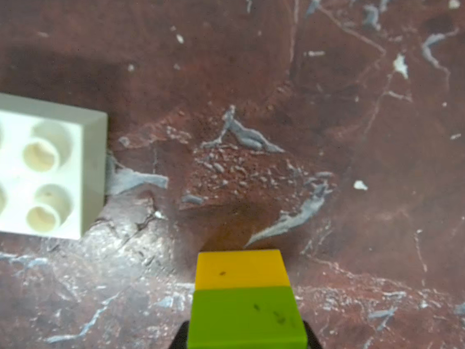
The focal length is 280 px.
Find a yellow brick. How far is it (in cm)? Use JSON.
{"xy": [239, 268], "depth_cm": 9.5}
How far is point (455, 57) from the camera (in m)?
0.093
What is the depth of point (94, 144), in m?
0.080
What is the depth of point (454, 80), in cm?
9.5
